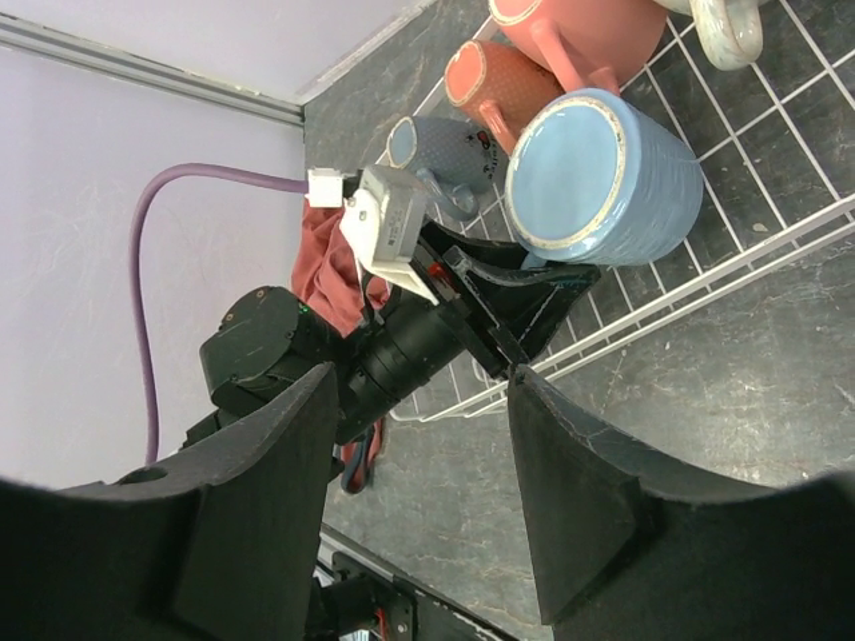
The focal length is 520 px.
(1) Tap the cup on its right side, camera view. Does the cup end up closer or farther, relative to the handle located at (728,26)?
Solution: farther
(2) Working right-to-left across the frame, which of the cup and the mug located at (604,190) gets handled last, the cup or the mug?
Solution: the cup
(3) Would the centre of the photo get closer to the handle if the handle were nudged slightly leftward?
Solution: yes
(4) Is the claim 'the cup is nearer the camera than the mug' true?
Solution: no
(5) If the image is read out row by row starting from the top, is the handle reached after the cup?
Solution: no
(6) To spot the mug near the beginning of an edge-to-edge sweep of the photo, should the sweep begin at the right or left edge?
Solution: right
